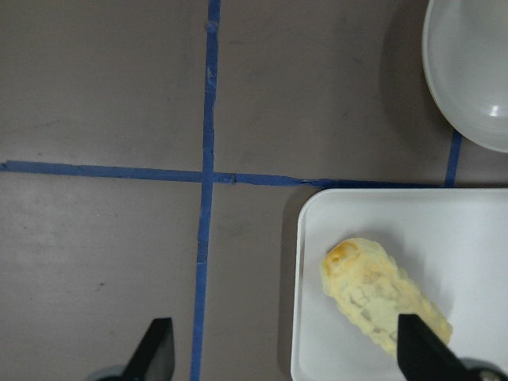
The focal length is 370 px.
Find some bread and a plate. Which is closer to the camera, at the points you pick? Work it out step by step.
Bread: pixel (371, 290), depth ≈ 33.1 cm
Plate: pixel (445, 234), depth ≈ 37.4 cm
Comparison: 33.1 < 37.4
Answer: bread
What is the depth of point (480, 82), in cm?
34.6
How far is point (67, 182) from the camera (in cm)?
32.8
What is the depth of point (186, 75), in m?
0.320
